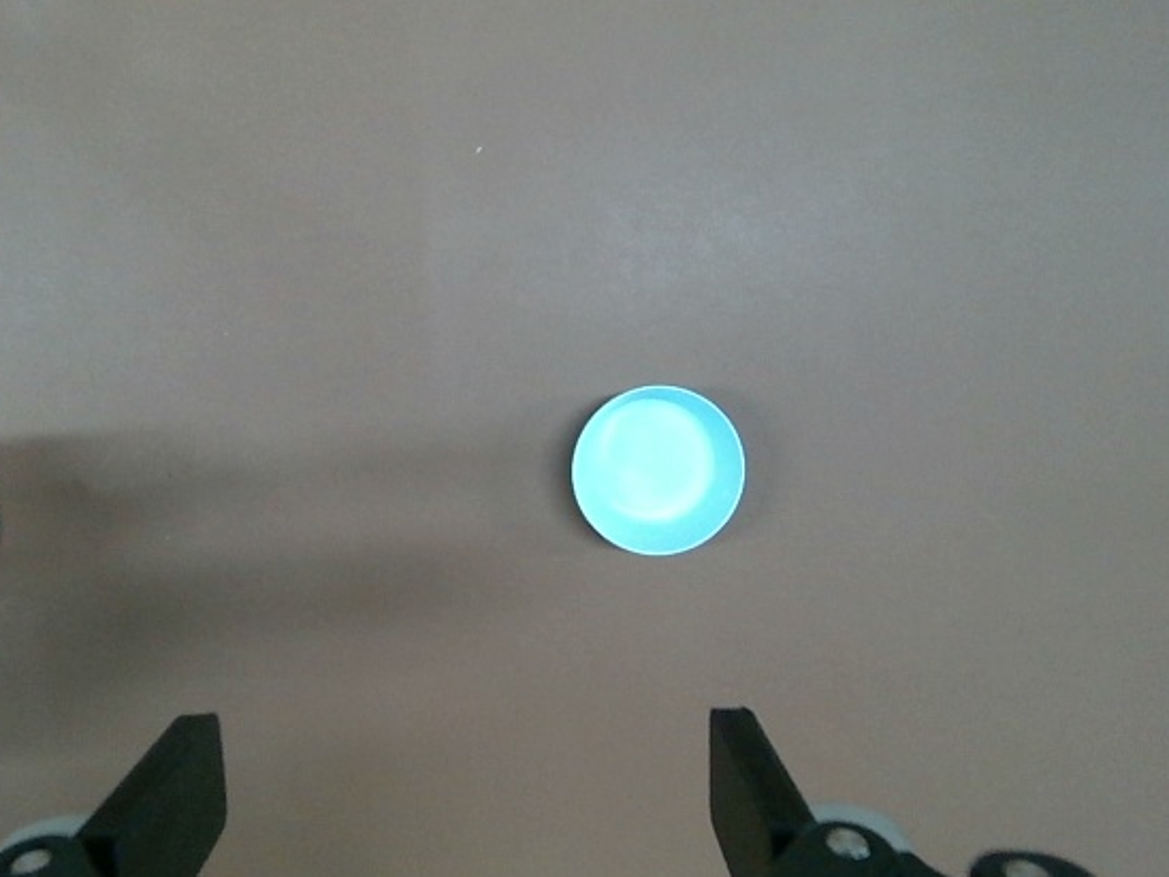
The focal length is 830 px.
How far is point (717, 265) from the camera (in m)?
0.597
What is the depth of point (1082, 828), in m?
0.636
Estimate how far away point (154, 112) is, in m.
0.597
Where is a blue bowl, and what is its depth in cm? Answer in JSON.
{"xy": [660, 474], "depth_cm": 61.2}
